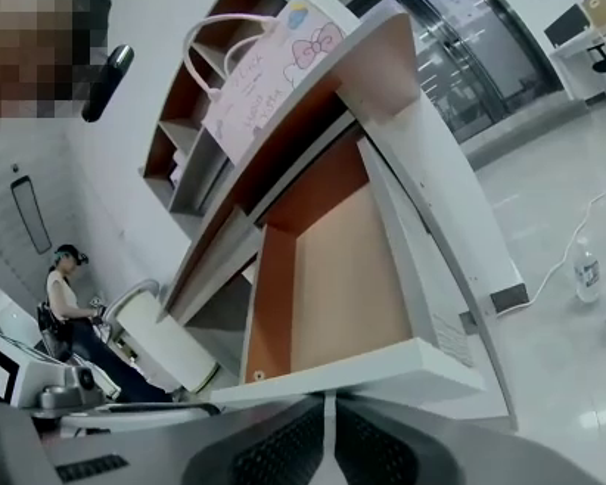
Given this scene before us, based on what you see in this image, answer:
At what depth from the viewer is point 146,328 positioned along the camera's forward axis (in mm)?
1235

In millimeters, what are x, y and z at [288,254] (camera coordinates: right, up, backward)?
(-22, -17, -330)

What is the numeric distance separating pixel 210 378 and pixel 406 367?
1637 millimetres

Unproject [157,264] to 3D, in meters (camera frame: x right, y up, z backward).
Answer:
(-1.115, -0.130, -1.581)

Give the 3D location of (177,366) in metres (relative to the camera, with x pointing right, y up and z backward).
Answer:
(-0.850, -0.765, -1.239)

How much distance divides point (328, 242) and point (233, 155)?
13.91 inches

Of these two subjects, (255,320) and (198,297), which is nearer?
(255,320)

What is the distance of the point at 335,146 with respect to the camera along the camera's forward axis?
0.787 ft

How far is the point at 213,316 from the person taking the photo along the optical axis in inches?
31.85

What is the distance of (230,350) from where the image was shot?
2.576ft

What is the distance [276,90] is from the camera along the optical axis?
40.6 cm

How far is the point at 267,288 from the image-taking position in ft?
0.934

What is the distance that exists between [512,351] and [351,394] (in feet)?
2.331

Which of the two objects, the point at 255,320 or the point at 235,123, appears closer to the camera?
the point at 255,320

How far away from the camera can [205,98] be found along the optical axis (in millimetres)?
762

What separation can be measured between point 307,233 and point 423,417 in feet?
0.946

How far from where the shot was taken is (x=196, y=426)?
6.1 cm

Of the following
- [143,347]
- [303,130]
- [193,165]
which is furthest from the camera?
[143,347]

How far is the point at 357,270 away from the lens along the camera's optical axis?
0.226 metres

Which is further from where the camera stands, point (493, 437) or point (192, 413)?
point (192, 413)

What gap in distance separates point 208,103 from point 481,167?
2660 millimetres

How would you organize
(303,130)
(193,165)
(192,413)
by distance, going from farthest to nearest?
(193,165) > (303,130) > (192,413)

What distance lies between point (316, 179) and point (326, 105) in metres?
0.084
